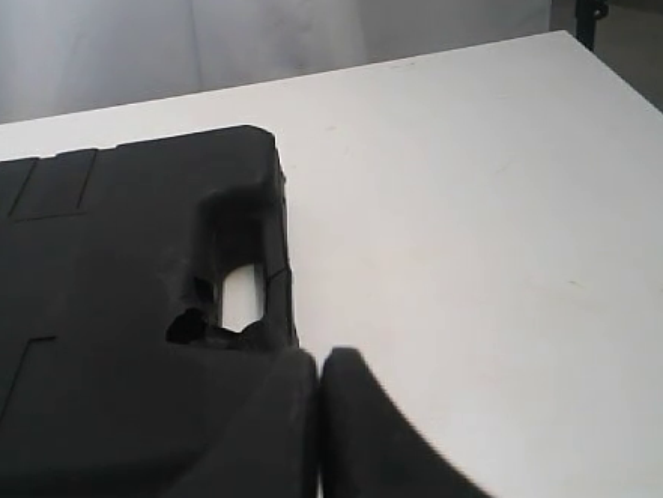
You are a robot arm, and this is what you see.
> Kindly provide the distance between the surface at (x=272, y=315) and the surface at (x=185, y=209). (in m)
0.078
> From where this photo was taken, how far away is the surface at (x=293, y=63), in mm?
785
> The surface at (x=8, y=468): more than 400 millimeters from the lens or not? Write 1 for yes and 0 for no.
0
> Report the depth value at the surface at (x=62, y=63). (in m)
0.765
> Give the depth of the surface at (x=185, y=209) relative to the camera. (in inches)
15.5
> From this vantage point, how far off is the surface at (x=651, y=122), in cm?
52.8
